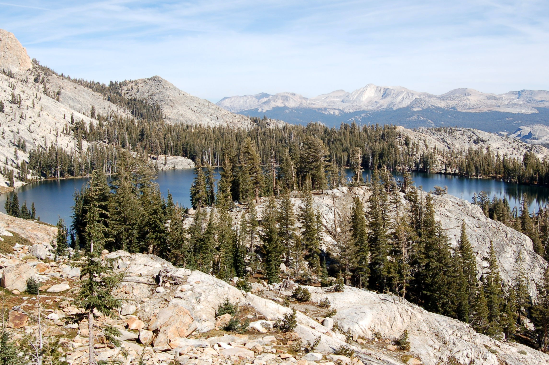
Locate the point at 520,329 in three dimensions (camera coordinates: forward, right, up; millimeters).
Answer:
(59343, 40459, -24248)

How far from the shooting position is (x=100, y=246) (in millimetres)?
16637

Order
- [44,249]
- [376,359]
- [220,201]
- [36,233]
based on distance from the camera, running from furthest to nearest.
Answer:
1. [220,201]
2. [36,233]
3. [44,249]
4. [376,359]

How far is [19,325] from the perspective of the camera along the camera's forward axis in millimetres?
24156

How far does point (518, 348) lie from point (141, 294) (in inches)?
1556

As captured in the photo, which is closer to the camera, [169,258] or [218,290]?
[218,290]

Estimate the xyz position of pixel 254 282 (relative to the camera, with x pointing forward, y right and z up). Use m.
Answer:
(47.30, -2.33, -12.41)

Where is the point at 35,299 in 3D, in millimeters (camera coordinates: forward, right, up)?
(28096, -16487, -8116)

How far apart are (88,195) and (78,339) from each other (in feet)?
131

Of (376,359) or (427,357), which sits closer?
(376,359)

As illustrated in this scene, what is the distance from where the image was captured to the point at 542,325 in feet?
181

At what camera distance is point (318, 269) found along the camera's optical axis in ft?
179

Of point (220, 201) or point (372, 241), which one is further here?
point (220, 201)

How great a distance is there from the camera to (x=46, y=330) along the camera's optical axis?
23.9 meters

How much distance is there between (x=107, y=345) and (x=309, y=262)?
39853 mm

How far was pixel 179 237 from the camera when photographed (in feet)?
180

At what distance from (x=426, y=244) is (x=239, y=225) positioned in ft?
98.8

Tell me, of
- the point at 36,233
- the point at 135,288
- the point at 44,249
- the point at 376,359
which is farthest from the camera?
the point at 36,233

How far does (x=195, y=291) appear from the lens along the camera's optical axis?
32560mm

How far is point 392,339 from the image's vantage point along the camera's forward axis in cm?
3555

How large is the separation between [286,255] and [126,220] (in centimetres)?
2405

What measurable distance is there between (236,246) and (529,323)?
176 ft

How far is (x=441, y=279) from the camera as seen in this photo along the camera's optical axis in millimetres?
50962
